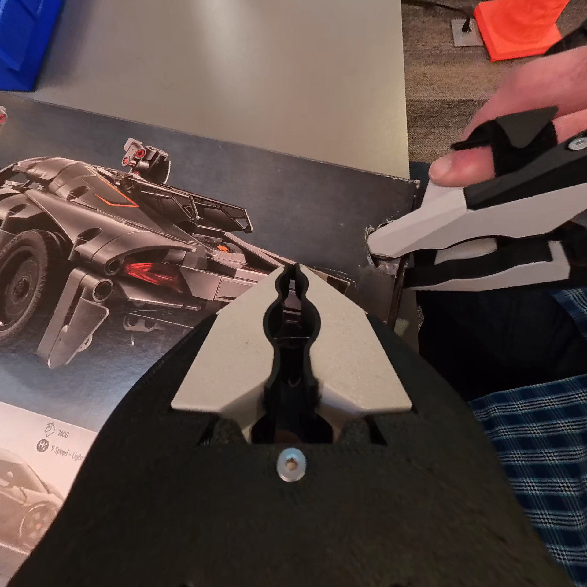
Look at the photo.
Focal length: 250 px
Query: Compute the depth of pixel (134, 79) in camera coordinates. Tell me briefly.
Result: Roughly 26.1 centimetres.
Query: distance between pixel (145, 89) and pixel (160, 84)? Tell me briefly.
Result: About 1.6 centimetres.
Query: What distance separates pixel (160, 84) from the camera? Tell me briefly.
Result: 25.9 centimetres or so.
